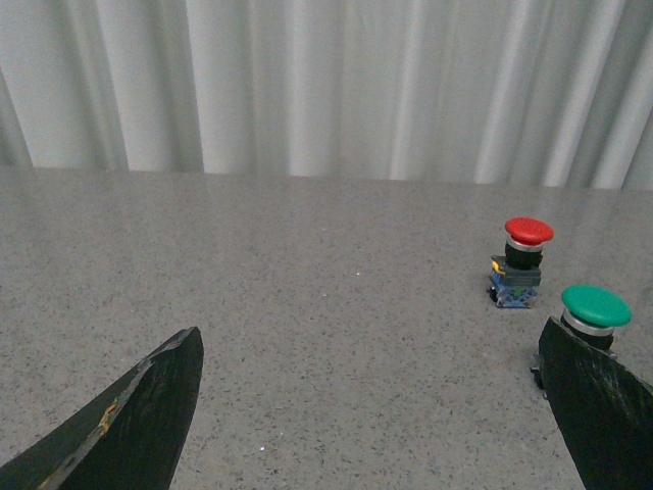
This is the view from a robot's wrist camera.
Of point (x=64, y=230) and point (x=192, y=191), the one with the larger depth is point (x=192, y=191).
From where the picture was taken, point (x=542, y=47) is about 57.8 cm away.
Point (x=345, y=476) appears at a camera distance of 22.7 cm.
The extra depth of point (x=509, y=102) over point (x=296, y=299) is 22.7 cm.
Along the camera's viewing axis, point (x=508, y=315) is 35.9 cm out.
